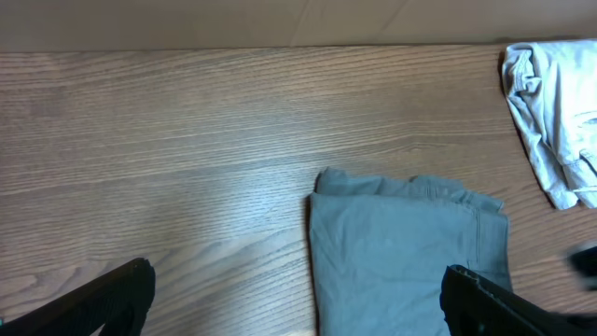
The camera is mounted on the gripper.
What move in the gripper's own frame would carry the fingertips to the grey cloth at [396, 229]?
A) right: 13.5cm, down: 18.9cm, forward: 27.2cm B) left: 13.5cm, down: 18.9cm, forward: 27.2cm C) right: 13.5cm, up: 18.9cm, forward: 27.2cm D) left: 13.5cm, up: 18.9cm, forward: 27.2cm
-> A
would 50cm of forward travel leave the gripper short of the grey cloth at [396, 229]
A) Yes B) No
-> B
